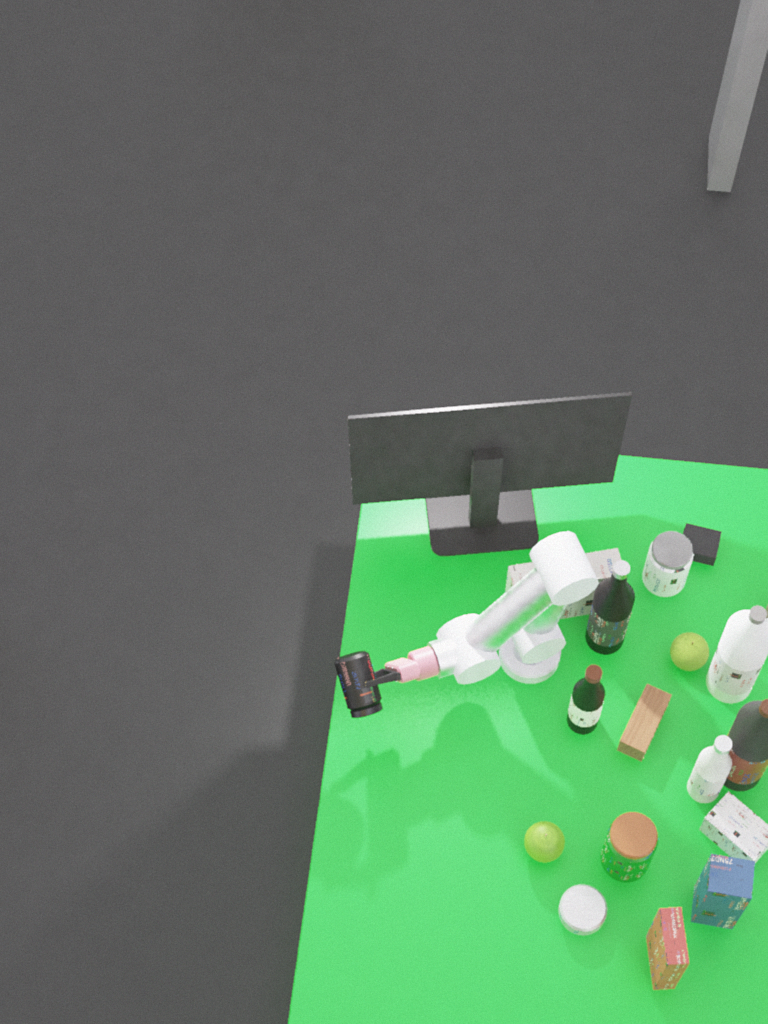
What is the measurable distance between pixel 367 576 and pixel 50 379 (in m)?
1.357

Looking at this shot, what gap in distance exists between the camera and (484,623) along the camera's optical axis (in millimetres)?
3070

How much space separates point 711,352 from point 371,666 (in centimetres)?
170.1

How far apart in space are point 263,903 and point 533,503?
1.068 metres

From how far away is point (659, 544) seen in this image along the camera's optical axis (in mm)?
3256

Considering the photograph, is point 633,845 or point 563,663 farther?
point 563,663

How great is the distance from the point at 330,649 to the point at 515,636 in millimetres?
905

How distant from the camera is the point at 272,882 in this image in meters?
3.708

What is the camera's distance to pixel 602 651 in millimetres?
3277

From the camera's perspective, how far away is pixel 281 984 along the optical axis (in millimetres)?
3601

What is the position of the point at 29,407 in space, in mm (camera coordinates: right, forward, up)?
(-904, 4307, 266)

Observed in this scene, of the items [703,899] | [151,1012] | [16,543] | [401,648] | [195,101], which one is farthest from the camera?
[195,101]

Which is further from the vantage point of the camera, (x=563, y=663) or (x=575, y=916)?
(x=563, y=663)

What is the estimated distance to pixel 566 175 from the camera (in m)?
4.647

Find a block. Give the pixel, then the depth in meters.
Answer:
(644, 722), 3.167 meters

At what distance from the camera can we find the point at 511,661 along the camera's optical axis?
3.247 metres

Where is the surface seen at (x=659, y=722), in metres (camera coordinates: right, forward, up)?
(0.521, 3.194, -0.398)

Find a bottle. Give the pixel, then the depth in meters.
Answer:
[710, 771], 3.014 meters

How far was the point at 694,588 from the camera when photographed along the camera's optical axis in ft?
11.008
